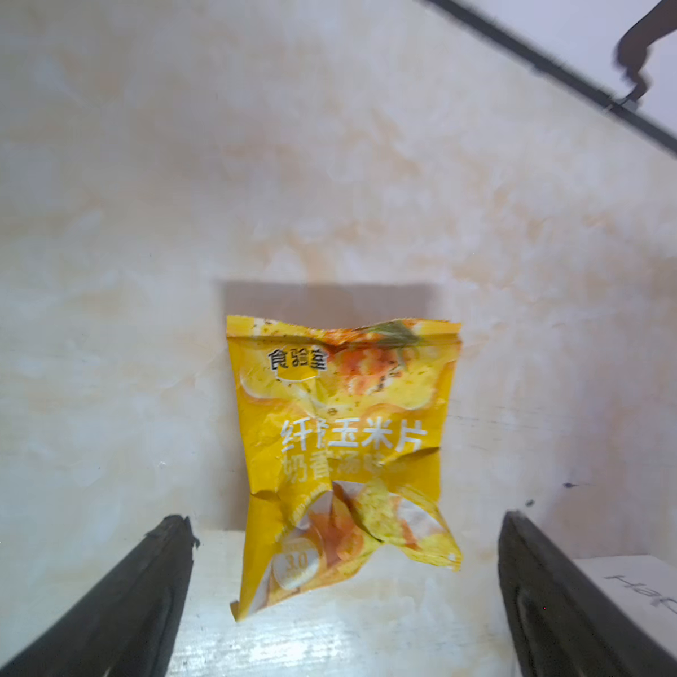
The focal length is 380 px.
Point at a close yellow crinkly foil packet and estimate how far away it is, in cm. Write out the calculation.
Location: (341, 393)
Endpoints: (247, 468), (439, 464)
Size in pixels = √((439 - 247)² + (468 - 464)²) = 192 px
Real size ≈ 10.2 cm
Distance from the camera = focal length · real size / size in pixels = 380 · 10.2 / 192 = 20.2 cm
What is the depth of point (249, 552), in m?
0.172
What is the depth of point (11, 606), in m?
0.166
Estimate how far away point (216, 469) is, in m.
0.199
